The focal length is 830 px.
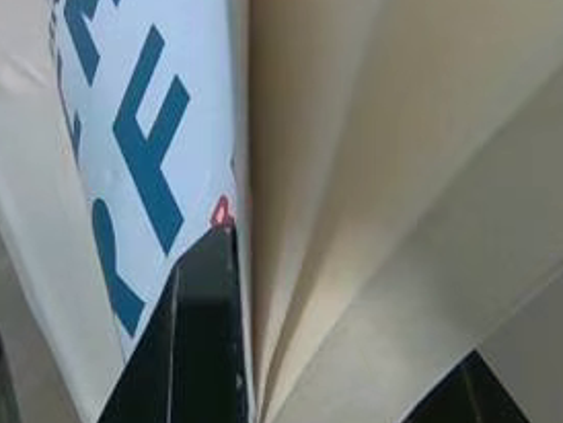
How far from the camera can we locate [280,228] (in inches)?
3.11

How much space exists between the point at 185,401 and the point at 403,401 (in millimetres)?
18

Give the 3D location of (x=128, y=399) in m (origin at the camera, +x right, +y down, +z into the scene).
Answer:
(-0.013, 0.016, 0.071)

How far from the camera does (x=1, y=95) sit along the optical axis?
0.835ft

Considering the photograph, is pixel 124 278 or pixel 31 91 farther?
pixel 31 91

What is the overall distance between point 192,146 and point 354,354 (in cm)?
6.3

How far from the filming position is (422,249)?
2.73 inches

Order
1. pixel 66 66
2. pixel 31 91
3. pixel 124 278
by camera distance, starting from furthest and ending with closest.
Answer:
pixel 31 91, pixel 66 66, pixel 124 278

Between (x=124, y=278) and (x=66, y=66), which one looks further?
(x=66, y=66)

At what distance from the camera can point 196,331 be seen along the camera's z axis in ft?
0.24

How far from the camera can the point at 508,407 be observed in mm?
74

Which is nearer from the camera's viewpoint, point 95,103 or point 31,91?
point 95,103

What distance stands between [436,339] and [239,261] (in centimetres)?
1.9

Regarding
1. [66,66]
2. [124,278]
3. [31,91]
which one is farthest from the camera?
[31,91]

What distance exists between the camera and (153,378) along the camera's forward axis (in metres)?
0.07

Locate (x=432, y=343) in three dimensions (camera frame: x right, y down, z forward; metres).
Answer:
(0.012, 0.011, 0.071)

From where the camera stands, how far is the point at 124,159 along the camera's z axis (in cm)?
15.2

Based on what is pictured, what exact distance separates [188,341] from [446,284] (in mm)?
23

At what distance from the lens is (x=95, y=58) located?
171 millimetres

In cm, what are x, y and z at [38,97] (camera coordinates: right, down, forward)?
(-7.4, -3.5, 24.8)

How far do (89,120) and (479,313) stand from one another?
11.8 cm

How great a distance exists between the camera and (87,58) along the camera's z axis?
0.18 metres
